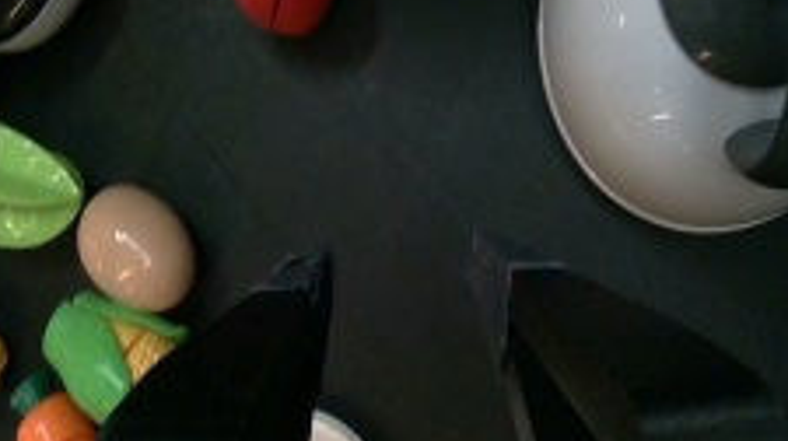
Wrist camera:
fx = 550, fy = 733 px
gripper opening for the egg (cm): 5.2
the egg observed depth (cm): 25.1
